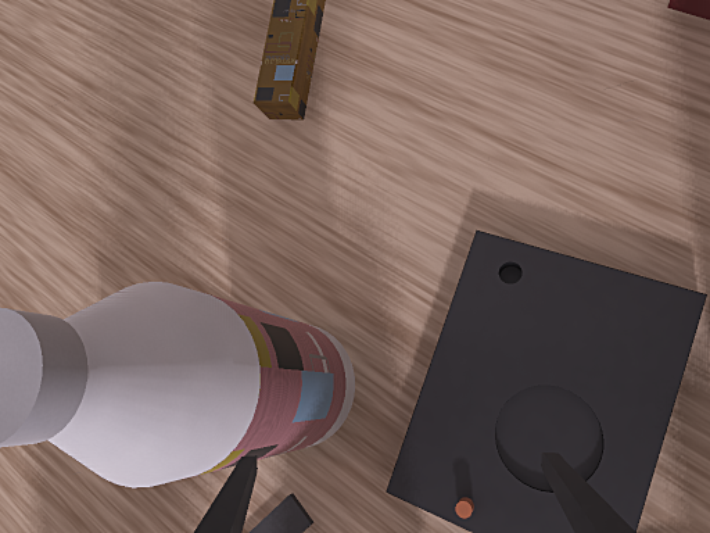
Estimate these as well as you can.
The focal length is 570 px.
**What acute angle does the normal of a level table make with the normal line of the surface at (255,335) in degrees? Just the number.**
90

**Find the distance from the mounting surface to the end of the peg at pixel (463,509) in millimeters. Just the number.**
9

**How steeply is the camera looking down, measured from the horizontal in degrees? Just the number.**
69

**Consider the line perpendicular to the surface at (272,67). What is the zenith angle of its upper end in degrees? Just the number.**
0

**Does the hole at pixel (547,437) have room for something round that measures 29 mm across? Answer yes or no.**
Yes

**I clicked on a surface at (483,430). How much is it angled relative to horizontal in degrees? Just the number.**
0

